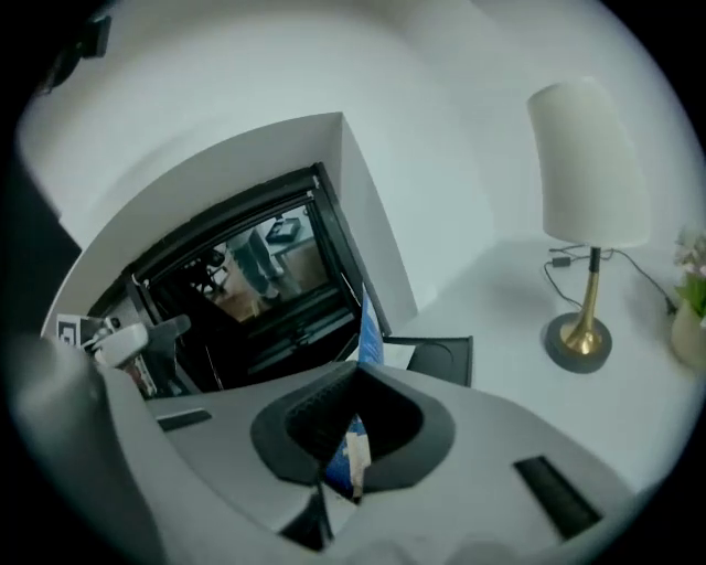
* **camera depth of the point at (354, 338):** 35.1 centimetres.
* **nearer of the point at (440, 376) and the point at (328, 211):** The point at (440, 376).
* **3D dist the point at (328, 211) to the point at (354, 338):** 49.3 centimetres.
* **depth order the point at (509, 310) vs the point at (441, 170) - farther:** The point at (441, 170).
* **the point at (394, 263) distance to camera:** 48.0 centimetres.
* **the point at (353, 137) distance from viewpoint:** 35.0 centimetres.
